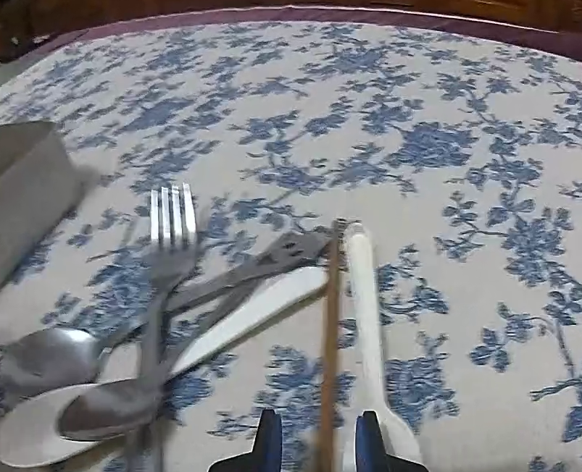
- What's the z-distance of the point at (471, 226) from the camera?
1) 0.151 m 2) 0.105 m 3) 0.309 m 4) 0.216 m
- 4
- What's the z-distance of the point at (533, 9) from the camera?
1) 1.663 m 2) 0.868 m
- 2
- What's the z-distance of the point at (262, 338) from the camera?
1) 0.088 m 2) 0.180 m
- 2
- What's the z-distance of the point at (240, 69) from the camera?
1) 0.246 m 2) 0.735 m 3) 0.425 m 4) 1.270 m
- 3
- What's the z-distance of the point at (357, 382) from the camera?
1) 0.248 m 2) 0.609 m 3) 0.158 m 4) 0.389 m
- 3
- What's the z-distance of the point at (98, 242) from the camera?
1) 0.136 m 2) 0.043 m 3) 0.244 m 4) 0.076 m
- 3
